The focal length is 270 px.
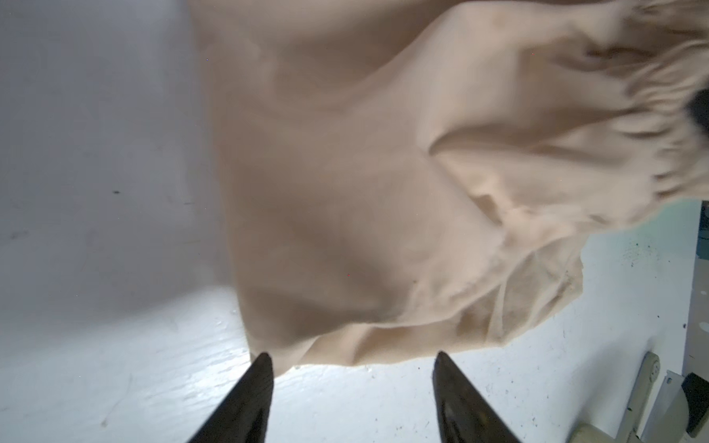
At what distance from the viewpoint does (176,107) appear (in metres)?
0.104

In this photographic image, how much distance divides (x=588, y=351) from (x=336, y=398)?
0.300 metres

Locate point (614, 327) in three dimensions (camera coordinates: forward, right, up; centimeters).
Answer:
(32.0, 30.4, -11.5)

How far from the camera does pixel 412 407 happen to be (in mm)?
186

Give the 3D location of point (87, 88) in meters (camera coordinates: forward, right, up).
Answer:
(0.092, -0.095, 0.044)

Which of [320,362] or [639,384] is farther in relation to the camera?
[639,384]

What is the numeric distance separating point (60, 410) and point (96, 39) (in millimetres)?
129

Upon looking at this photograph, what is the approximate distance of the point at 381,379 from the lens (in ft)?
0.562

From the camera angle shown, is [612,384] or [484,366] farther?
[612,384]

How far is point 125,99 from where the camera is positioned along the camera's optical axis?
97 millimetres

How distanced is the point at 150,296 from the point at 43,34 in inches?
3.64

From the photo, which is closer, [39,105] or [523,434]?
[39,105]

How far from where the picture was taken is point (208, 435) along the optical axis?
6.3 centimetres

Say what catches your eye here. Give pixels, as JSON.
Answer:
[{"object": "beige shorts", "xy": [383, 186]}]

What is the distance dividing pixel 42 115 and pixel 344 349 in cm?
15.8

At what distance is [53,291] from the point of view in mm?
96

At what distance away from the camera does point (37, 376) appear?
9.8cm

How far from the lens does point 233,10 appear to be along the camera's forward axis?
105mm
